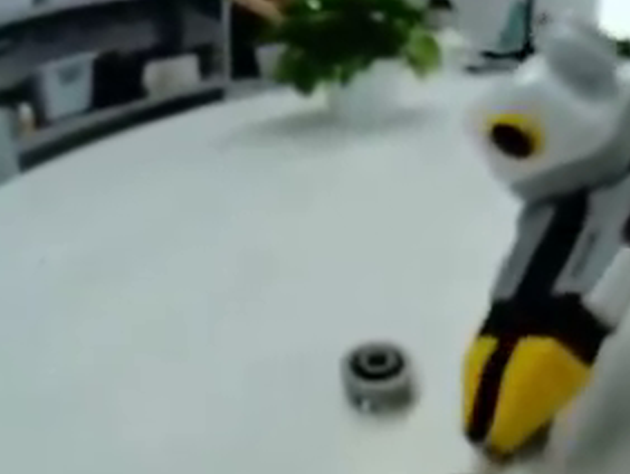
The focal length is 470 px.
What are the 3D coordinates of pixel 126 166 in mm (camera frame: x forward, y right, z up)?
(810, -349, 130)

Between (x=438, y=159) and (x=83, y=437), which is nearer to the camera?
(x=83, y=437)

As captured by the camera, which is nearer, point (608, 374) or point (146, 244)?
point (608, 374)

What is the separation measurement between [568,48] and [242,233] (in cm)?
36.6

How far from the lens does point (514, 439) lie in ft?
0.527

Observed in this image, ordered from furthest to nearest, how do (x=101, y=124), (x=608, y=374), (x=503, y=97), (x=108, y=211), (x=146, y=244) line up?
(x=101, y=124) > (x=108, y=211) > (x=146, y=244) > (x=608, y=374) > (x=503, y=97)

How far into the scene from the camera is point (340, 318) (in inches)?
13.04

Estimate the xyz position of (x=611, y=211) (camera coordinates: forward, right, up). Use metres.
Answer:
(0.172, 0.123, 0.014)

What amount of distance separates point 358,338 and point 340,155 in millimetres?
448

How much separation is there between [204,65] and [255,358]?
2.869 meters

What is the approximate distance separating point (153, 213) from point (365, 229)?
27.7cm

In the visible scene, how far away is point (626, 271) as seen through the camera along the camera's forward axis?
155 mm

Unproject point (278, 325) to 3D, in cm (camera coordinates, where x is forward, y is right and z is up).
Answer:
(33.3, -2.7, -6.1)

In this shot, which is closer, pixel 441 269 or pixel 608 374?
pixel 608 374

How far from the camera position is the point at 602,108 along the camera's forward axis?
0.175 metres

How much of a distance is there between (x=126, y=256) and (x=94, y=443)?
0.253 m

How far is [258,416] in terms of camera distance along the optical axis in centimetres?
25.6

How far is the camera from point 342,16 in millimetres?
788

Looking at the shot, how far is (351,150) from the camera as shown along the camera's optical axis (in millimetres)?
732

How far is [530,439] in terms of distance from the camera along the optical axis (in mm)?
211

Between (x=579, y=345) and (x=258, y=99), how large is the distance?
4.135 feet

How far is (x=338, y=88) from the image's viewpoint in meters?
0.890

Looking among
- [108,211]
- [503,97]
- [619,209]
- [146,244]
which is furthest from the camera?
[108,211]
